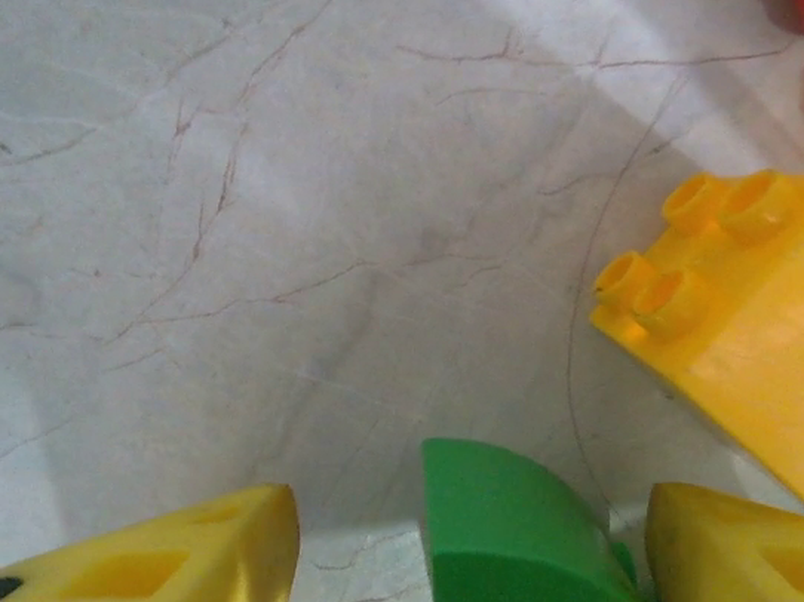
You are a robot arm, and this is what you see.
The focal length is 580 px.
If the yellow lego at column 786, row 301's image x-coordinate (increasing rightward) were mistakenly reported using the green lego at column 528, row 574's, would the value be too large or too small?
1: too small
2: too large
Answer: 1
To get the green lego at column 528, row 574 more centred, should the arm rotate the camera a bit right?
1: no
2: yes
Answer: 2
